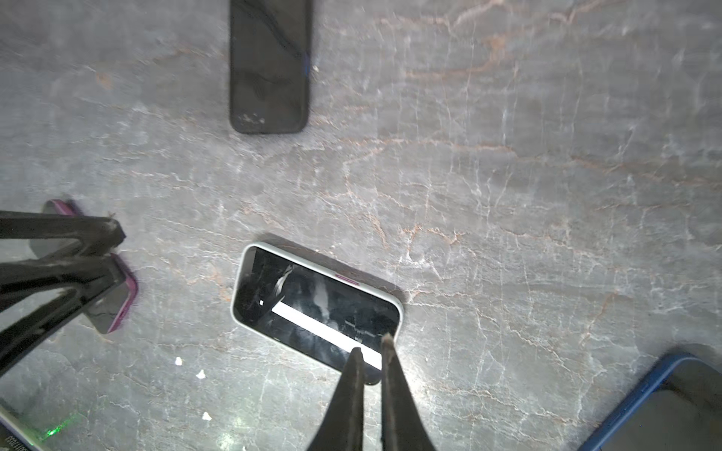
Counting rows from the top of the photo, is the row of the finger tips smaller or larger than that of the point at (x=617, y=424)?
smaller
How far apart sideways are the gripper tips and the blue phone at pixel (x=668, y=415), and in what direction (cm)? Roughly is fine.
right by 19
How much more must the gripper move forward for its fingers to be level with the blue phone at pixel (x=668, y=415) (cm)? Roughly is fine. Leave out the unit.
3
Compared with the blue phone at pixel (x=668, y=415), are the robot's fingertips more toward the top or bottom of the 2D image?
top
